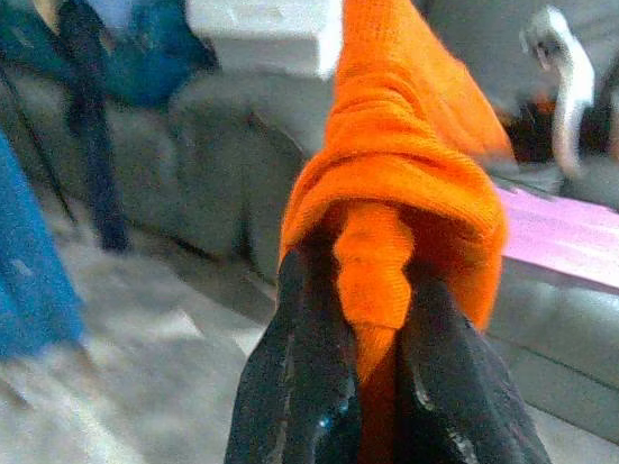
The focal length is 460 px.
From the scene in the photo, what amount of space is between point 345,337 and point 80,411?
3.442 feet

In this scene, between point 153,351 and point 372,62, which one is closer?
point 372,62

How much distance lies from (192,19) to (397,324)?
120.7 cm

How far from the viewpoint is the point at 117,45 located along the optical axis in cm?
108.7

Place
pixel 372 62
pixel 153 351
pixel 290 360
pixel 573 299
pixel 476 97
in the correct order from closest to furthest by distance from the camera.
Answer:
pixel 290 360 < pixel 372 62 < pixel 476 97 < pixel 573 299 < pixel 153 351

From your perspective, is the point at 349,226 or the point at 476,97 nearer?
the point at 349,226

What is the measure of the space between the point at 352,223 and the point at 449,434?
0.113ft

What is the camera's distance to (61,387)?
0.962m

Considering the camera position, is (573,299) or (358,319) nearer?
(358,319)

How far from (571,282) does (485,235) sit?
93.3 centimetres

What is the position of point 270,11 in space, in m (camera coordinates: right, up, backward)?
(-0.094, 0.522, -1.076)

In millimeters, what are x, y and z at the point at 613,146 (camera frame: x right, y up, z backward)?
(232, 65, -335)

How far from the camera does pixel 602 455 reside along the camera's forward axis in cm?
98.0

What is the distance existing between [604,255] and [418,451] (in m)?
1.059

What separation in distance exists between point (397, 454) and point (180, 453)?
3.175 ft

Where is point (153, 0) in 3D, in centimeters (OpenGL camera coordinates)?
(-36.4, 53.8, -106.1)

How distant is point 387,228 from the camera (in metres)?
0.072

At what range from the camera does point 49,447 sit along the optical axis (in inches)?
34.27

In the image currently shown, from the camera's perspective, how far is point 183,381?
1.013m

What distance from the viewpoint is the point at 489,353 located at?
2.53 inches

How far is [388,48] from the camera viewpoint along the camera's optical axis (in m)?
0.102

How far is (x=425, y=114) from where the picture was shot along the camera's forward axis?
9.6 centimetres

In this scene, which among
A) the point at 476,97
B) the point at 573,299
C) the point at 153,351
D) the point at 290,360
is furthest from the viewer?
the point at 153,351
